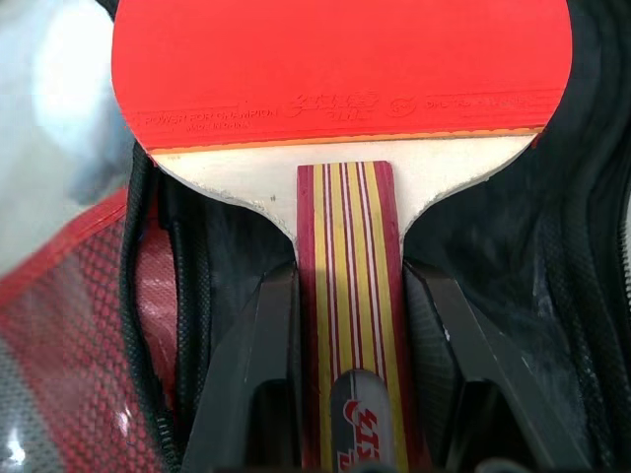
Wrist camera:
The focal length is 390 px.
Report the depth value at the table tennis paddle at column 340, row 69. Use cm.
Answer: I'd estimate 10.9 centimeters.
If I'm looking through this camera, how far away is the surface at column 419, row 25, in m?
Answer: It's roughly 0.109 meters from the lens.
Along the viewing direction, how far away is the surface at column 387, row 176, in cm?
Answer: About 9.9 centimeters from the camera.
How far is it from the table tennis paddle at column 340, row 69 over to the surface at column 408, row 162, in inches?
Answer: Roughly 1.3 inches.
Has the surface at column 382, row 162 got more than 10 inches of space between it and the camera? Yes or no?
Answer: no
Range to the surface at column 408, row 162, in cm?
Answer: Roughly 10.4 centimeters.
